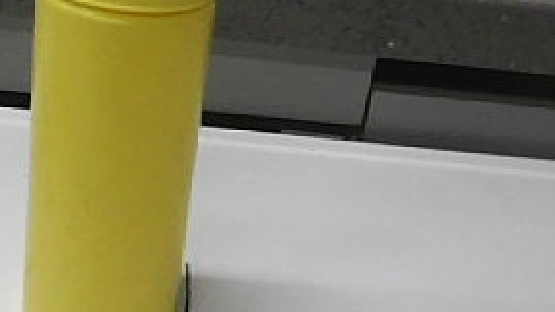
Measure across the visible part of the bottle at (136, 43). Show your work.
Actual size ≈ 5.9 cm
Edge pixels: (36, 36), (208, 49)
Size in the image = √((208 − 36)² + (49 − 36)²) = 172 px
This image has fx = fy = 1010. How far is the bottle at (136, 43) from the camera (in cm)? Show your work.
Depth = focal length × actual size / size in the image = 1010 × 5.9 / 172 = 34.6 cm
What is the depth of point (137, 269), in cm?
37.6
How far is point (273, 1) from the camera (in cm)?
55.0
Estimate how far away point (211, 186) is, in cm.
53.1
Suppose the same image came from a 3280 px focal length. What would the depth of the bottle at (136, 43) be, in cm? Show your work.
Depth = focal length × actual size / size in the image = 3280 × 5.9 / 172 = 112.5 cm
